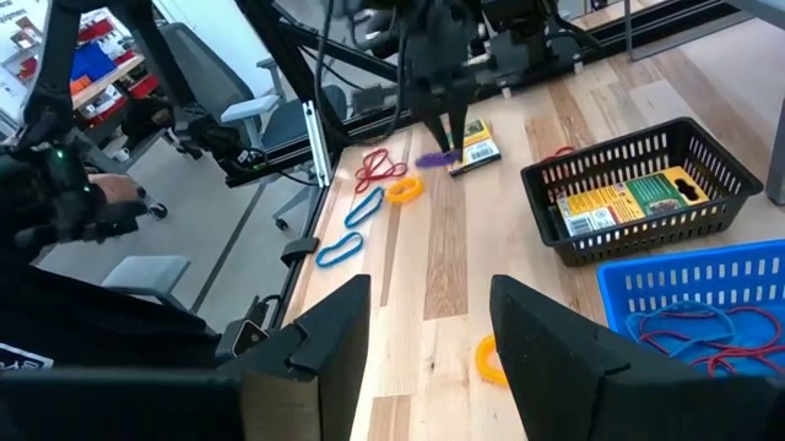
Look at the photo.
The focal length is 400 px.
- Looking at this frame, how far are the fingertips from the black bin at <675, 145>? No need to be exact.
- 380 millimetres
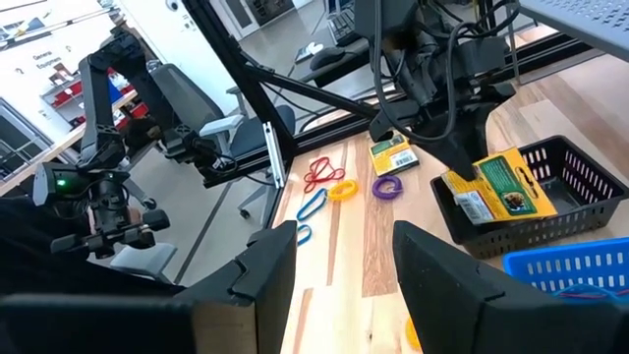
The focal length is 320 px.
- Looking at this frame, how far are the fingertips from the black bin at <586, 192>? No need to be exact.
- 359 millimetres
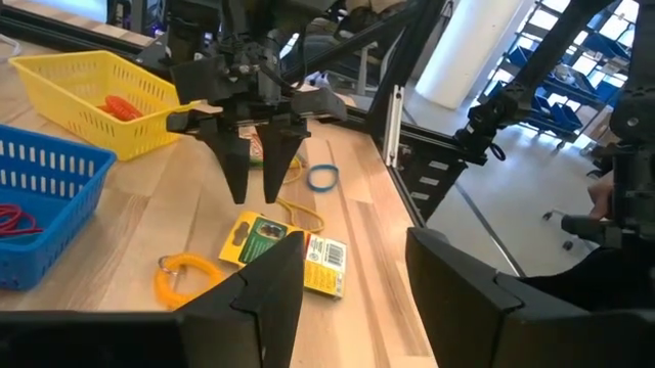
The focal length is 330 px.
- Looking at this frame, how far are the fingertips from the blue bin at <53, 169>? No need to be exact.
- 290 millimetres
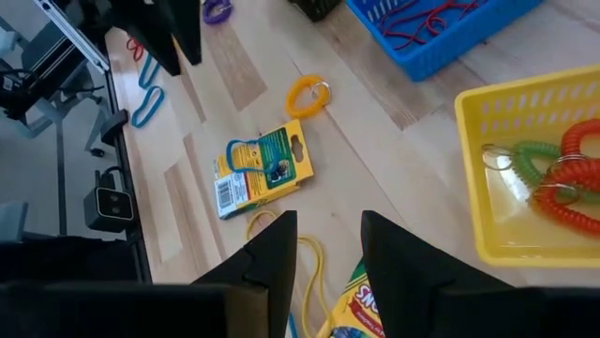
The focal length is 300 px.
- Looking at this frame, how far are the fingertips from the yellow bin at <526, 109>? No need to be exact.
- 186 millimetres
